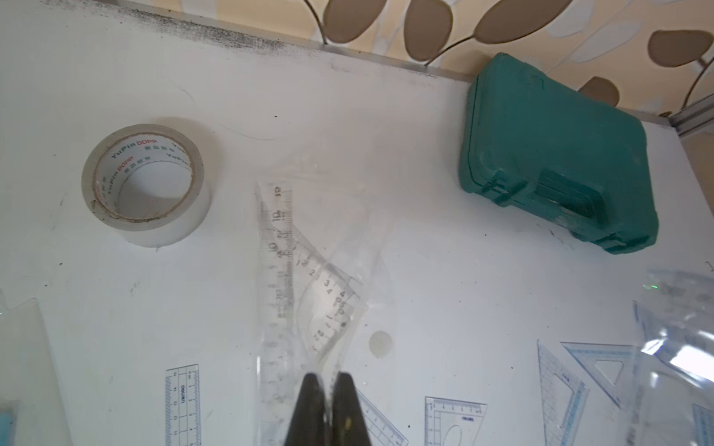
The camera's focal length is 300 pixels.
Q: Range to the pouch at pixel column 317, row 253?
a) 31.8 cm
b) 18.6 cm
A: a)
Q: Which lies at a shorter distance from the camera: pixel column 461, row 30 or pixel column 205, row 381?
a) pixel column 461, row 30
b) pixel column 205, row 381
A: b)
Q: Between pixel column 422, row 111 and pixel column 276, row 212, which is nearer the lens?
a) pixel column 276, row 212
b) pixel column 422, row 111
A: a)
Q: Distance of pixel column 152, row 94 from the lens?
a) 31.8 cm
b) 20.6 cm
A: a)
